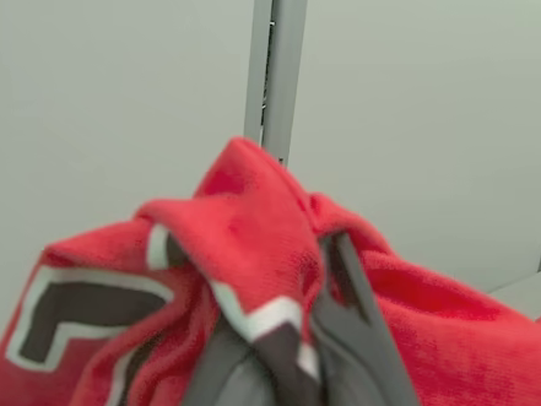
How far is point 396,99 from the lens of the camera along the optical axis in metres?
0.951

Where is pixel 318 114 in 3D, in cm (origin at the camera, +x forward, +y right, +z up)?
(85.2, 6.8, 12.5)

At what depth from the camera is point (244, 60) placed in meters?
0.748

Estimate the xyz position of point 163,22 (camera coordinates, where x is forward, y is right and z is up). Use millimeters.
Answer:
(666, -116, 197)

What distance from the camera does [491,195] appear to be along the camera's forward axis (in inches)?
47.99

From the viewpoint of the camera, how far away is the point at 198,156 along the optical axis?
740mm

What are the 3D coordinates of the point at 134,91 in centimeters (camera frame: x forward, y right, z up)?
(66.6, -14.9, 12.3)

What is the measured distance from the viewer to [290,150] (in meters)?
0.832

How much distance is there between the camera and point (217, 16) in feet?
2.319

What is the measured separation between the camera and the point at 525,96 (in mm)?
1200

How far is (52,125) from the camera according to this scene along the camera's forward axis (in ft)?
2.028

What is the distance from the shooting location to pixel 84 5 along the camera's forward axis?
0.605 m
